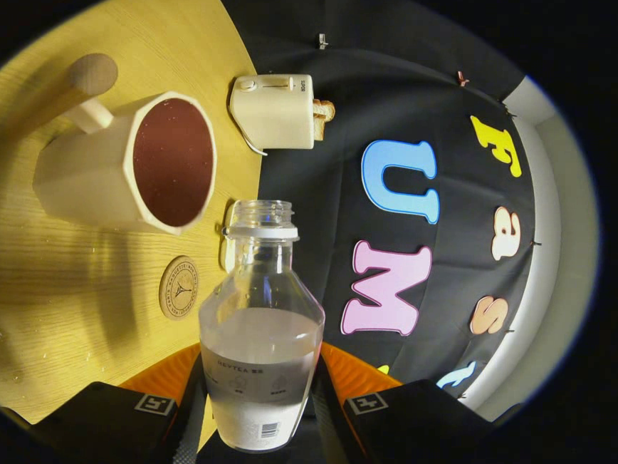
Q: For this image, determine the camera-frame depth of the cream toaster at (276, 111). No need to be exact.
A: 0.37 m.
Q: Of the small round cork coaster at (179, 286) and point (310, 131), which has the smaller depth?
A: The small round cork coaster at (179, 286).
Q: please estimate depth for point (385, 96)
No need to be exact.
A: 0.77 m.
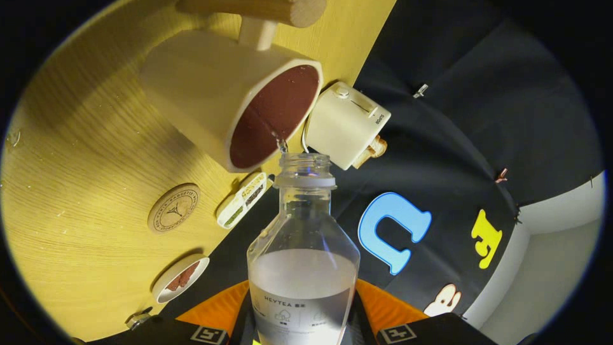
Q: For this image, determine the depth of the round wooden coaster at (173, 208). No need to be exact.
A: 0.22 m.
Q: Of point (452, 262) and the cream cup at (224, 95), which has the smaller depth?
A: The cream cup at (224, 95).
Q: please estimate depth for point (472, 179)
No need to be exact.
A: 0.90 m.
